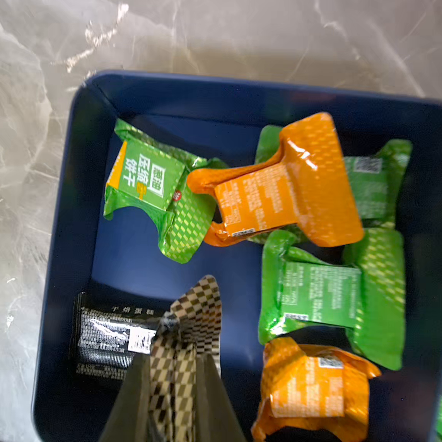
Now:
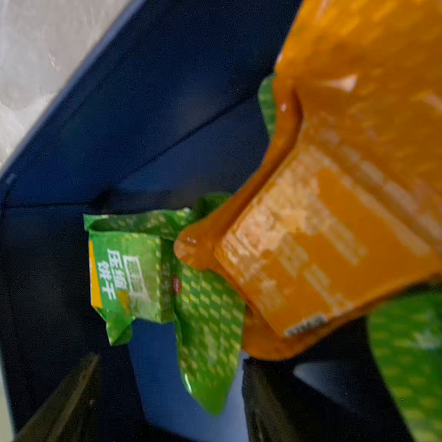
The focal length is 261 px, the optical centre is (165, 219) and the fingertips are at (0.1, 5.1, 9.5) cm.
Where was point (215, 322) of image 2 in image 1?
[194, 222]
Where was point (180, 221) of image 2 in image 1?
[196, 162]
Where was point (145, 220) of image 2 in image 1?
[171, 150]
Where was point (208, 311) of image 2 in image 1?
[192, 215]
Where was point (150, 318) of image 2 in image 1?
[157, 207]
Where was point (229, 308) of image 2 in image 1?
[203, 218]
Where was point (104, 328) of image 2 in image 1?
[97, 203]
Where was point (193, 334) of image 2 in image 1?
[178, 224]
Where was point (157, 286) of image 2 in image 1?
[172, 191]
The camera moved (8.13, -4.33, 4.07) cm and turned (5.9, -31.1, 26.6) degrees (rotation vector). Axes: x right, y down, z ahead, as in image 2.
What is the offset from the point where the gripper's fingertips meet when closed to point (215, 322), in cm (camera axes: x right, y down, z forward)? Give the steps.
In image 1: (194, 222)
Lens distortion: small
Corrected for the turn = (194, 222) rotated by (-5.9, 31.1, -26.6) degrees = (364, 197)
Shift in x = 364 − 215 = 149 px
Pixels from centre = 364 − 165 = 199 px
Depth = (focal length × move right − pixels from centre × move ahead) / shift = (261 × 8.13 − 199 × 4.07) / 149 = (2121.93 − 809.93) / 149 = 1312 / 149 = 8.8 cm
Right of the camera ≈ 1.7 cm
Down from the camera ≈ 3.3 cm
From the fingertips = (right, down, depth) − fingertips = (1.7, 3.3, 8.8) − (0.1, 5.1, 9.5) = (1.6, -1.8, -0.7) cm
If I closed now, would that point be between the fingertips? no
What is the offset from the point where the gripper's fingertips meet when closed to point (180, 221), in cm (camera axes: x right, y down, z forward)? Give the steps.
In image 1: (196, 162)
Lens distortion: small
Corrected for the turn = (196, 162) rotated by (-5.9, 31.1, -26.6) degrees = (327, 134)
Shift in x = 327 − 180 = 147 px
Pixels from centre = 327 − 165 = 162 px
Depth = (focal length × move right − pixels from centre × move ahead) / shift = (261 × 8.13 − 162 × 4.07) / 147 = (2121.93 − 659.34) / 147 = 1462.59 / 147 = 9.9 cm
Right of the camera = (x − centre x) × depth / focal length = (180 − 165) × 9.9 / 261 = 0.6 cm
Down from the camera = (y − centre y) × depth / focal length = (221 − 219) × 9.9 / 261 = 0.1 cm
From the fingertips = (right, down, depth) − fingertips = (0.6, 0.1, 9.9) − (0.1, 5.1, 9.5) = (0.5, -5.0, 0.4) cm
If I closed now, would that point be between the fingertips? no
